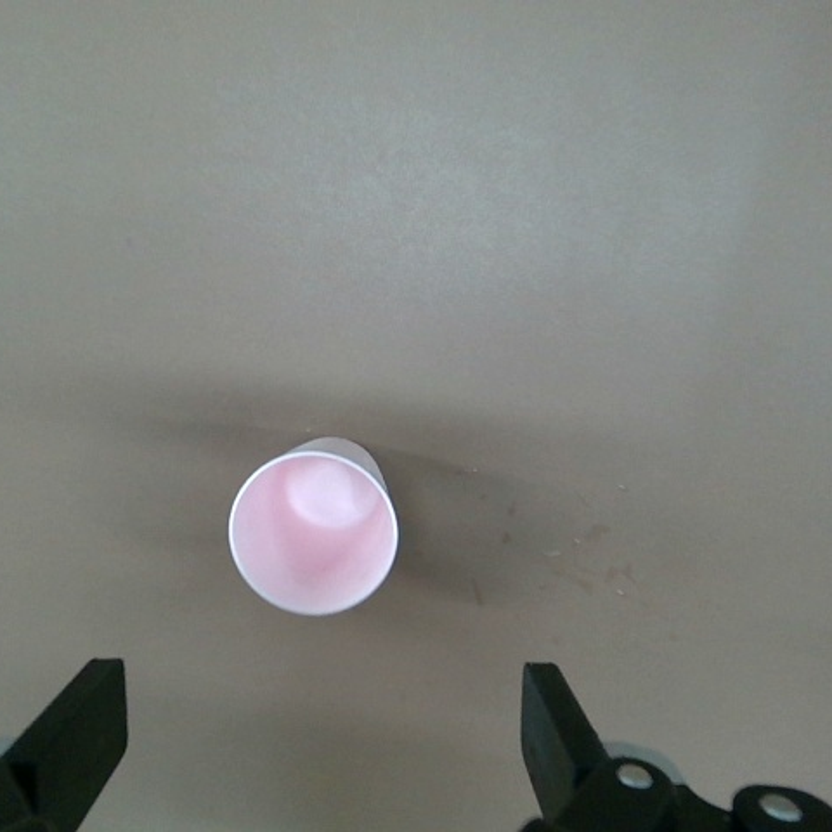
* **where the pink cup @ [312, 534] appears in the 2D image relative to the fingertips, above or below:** Above.
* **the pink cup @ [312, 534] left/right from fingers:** Left by 2.2 cm.
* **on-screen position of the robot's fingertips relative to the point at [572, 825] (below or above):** Above.
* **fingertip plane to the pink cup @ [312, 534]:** 21.3 cm.
